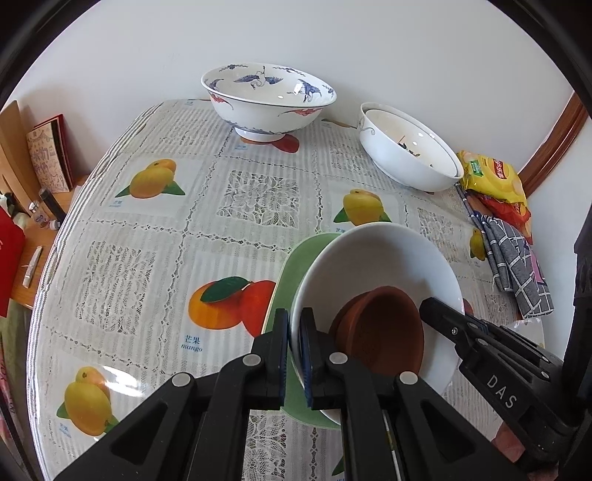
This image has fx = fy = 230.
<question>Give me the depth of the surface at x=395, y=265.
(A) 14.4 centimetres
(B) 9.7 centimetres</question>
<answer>(A) 14.4 centimetres</answer>
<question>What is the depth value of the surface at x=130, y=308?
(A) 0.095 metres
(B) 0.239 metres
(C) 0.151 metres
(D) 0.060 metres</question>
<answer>(C) 0.151 metres</answer>
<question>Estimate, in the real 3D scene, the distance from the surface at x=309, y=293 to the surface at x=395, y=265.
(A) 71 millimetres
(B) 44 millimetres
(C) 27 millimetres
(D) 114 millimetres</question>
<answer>(A) 71 millimetres</answer>
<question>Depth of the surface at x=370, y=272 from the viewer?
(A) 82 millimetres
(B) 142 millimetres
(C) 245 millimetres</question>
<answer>(B) 142 millimetres</answer>
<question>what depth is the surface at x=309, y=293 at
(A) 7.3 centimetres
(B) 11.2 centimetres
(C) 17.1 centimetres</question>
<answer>(B) 11.2 centimetres</answer>
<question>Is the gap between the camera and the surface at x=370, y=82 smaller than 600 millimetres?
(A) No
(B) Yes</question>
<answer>(B) Yes</answer>
